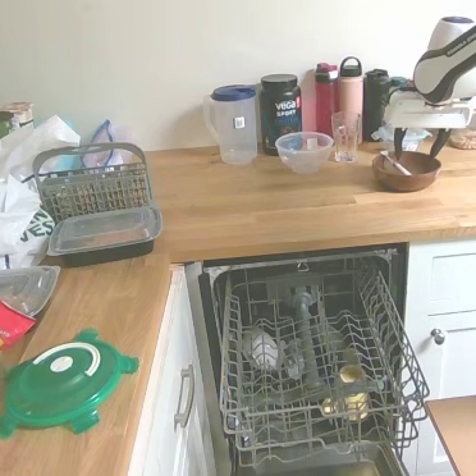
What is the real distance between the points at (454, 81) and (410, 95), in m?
0.196
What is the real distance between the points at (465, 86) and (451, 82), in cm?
4.7
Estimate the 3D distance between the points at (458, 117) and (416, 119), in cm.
10.0
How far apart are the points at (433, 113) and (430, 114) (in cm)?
0.6
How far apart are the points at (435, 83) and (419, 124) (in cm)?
22.2
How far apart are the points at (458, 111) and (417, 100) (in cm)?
11.1
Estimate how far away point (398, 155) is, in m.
1.209
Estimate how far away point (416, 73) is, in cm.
97.3
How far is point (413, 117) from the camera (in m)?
1.139
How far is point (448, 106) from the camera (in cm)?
113.3
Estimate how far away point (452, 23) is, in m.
1.005
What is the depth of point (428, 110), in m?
1.136
